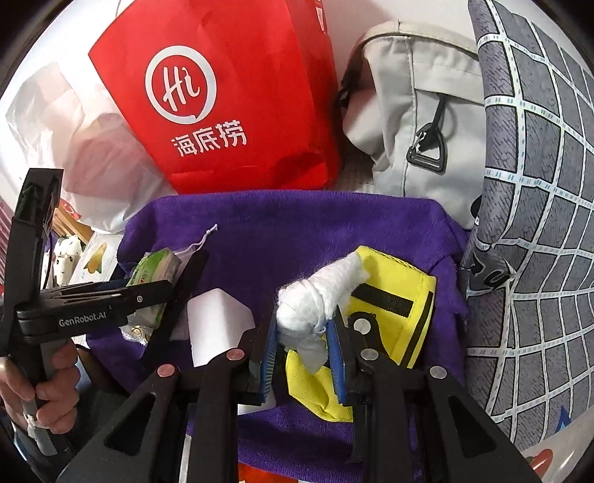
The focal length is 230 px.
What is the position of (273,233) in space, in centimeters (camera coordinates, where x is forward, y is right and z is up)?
(21.9, -2.8, 1.9)

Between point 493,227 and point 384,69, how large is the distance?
135 mm

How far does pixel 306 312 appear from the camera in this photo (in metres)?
0.106

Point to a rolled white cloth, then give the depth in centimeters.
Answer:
[319,301], 10.8 centimeters

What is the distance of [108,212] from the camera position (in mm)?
244

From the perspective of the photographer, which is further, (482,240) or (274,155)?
(274,155)

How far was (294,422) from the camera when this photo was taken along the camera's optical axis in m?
0.123

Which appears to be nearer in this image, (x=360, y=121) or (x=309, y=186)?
(x=360, y=121)

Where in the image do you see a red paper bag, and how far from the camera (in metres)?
(223, 103), 0.156 metres

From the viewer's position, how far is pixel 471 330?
11.0 cm

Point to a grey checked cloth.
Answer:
(538, 185)

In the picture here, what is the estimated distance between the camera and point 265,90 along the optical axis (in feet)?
0.470

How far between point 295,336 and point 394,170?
0.155 metres

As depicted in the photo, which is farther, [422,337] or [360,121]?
[360,121]

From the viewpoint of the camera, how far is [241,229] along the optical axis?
9.03 inches

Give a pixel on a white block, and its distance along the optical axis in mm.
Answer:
[215,320], 125 mm

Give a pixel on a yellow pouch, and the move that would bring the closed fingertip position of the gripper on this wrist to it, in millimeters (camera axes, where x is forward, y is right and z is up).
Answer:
(401, 297), offset (-4, 58, 10)

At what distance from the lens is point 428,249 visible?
148 millimetres

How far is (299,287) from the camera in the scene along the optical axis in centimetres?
11.3

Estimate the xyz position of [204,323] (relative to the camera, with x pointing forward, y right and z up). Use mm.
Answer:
(125, -59, -43)

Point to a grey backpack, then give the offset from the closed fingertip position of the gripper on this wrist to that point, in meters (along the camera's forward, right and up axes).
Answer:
(420, 107), offset (0.004, 0.090, 0.149)

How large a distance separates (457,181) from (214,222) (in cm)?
24.0

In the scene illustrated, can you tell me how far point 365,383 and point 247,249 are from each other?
17.5cm
